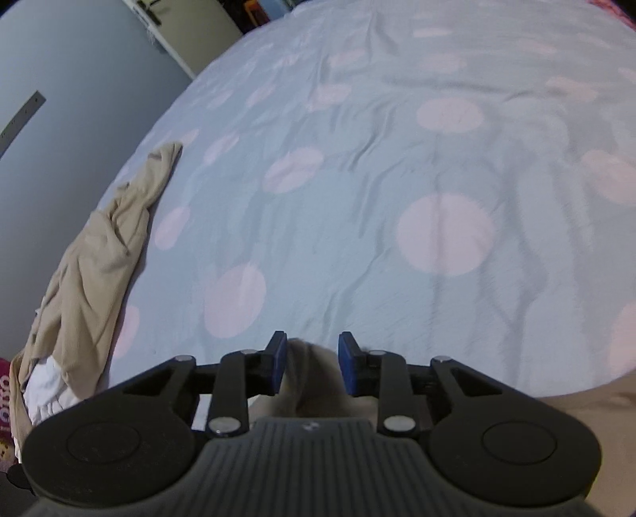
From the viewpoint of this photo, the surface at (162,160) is 0.464 meters away.
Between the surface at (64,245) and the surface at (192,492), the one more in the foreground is the surface at (192,492).
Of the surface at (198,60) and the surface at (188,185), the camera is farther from the surface at (198,60).
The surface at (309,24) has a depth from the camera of 0.667 meters.
